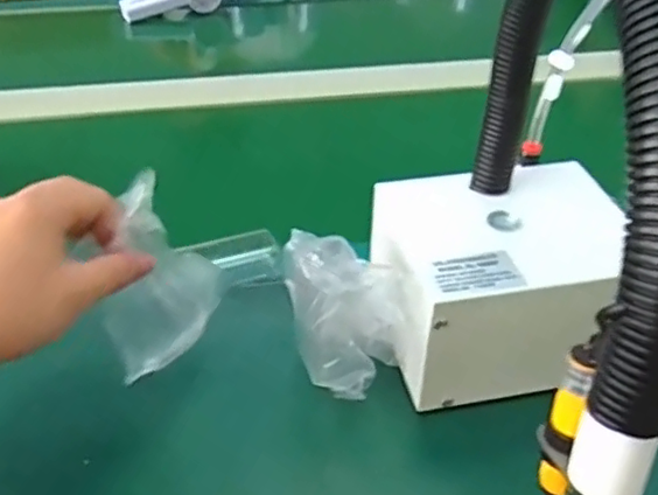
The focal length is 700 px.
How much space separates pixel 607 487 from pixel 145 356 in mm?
325

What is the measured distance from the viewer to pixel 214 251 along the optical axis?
0.571m

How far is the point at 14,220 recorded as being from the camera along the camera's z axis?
373mm

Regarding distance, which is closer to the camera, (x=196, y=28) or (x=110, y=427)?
(x=110, y=427)

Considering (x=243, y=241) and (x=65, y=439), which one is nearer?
(x=65, y=439)

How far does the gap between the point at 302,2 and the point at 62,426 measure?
87.7cm

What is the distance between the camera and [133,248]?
425mm

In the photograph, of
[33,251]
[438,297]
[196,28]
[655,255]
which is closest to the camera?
[655,255]

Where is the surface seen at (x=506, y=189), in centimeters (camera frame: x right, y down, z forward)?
(12.5, -4.1, 49.4)

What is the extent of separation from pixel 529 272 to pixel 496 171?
0.089m

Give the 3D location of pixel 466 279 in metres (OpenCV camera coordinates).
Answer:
(0.083, 0.019, 0.426)

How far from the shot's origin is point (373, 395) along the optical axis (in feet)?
1.586

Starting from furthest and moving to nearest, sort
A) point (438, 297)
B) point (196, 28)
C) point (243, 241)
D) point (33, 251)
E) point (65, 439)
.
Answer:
point (196, 28) → point (243, 241) → point (65, 439) → point (438, 297) → point (33, 251)

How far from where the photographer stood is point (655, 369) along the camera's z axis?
242 millimetres

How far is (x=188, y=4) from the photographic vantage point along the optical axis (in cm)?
108.5

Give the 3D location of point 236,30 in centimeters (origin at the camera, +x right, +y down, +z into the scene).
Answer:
(-15.8, -36.8, 119.7)

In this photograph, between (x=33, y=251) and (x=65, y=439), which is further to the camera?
(x=65, y=439)

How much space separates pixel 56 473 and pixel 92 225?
6.90 inches

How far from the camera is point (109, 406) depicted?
19.04 inches

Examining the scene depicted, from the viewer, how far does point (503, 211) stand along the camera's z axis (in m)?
0.481

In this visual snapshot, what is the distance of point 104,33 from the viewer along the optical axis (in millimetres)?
1246

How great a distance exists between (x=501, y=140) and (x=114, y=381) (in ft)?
1.021

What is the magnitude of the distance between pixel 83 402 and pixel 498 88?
1.144 feet
